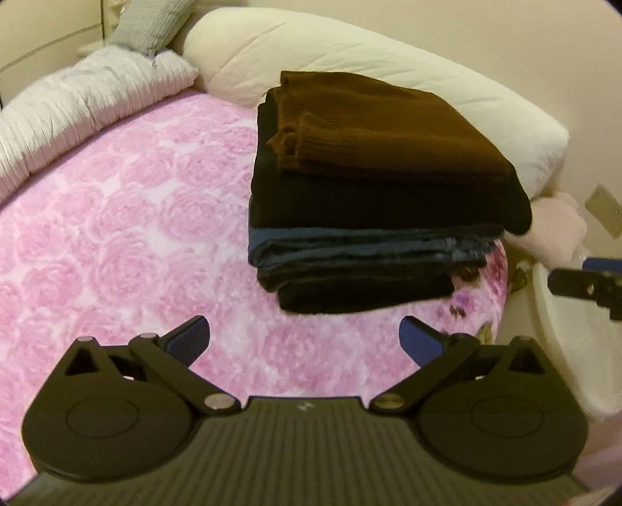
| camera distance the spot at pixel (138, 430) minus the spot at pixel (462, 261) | -30 cm. |
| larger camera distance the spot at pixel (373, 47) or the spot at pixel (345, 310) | The spot at pixel (373, 47). |
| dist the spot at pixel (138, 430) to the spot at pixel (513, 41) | 83 cm. |
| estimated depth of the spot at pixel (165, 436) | 5 cm. |
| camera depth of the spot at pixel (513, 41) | 42 cm. |
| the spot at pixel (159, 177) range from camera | 53 cm. |
